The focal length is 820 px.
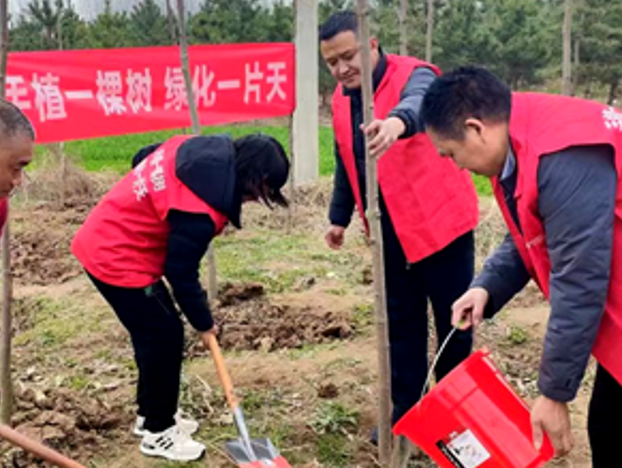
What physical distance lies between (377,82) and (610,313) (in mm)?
1541

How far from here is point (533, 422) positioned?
206 cm

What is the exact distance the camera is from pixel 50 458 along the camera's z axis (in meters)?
2.51

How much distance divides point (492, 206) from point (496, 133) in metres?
7.21

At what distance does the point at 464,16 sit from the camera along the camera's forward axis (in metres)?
21.6

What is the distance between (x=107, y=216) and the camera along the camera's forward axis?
3369 mm

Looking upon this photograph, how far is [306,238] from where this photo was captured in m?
7.67

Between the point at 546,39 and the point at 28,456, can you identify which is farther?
the point at 546,39

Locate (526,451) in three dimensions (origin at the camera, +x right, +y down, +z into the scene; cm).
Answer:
(57, 58, 222)

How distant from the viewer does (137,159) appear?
12.0 feet

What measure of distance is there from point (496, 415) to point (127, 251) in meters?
1.70

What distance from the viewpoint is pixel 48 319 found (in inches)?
213

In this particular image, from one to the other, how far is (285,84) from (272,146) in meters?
6.00

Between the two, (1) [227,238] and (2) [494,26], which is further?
(2) [494,26]

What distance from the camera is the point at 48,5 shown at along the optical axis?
13.3 meters

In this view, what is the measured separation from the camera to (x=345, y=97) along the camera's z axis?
326 cm

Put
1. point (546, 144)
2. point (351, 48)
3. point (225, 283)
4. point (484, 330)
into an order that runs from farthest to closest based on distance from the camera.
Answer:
point (225, 283)
point (484, 330)
point (351, 48)
point (546, 144)

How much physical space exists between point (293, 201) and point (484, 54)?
48.2ft

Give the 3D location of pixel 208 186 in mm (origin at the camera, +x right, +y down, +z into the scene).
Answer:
(-393, -178, 3095)

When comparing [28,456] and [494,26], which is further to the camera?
[494,26]

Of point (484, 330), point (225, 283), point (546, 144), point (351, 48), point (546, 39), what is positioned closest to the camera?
point (546, 144)

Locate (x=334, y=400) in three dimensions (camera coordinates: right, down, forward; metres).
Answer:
(0.11, 0.81, 3.96)

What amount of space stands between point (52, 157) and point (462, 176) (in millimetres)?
9257
